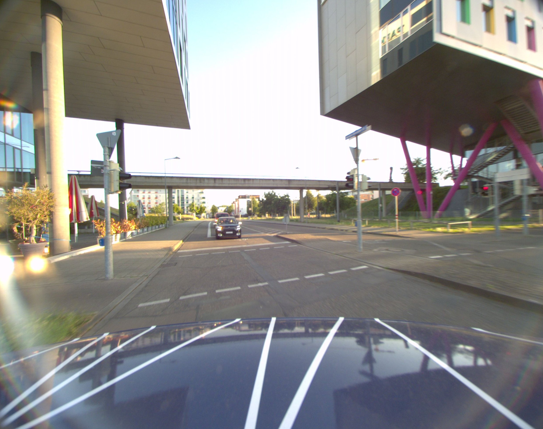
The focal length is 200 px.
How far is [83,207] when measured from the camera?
576 inches

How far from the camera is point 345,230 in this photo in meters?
18.1

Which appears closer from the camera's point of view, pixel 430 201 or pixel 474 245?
pixel 474 245

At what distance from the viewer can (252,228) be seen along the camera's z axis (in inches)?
957

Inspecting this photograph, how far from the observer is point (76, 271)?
6437 millimetres

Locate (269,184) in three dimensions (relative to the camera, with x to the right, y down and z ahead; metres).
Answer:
(-0.35, -4.68, 31.62)

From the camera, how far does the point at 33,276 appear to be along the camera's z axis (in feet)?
19.6

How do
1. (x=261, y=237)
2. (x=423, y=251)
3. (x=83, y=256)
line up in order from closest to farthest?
(x=423, y=251) < (x=83, y=256) < (x=261, y=237)

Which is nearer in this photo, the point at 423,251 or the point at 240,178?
the point at 423,251

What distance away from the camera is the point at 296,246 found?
31.8 ft

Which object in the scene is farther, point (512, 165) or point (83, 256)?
point (512, 165)

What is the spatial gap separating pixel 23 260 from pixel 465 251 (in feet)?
55.6

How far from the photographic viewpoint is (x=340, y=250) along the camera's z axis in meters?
8.03

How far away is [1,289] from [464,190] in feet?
167

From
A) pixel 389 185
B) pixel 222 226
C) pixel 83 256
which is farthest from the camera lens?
pixel 389 185

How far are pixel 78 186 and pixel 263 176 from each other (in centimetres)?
2161

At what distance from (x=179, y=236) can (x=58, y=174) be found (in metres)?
7.85

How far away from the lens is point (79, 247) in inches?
475

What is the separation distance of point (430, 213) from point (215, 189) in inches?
1365

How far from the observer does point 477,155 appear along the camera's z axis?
2598cm

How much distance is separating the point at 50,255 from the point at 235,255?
7.60 metres

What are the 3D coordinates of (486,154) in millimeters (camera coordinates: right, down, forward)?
(32737, -9061, 30121)

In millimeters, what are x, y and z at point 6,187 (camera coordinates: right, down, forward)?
(-19119, -1916, 14761)
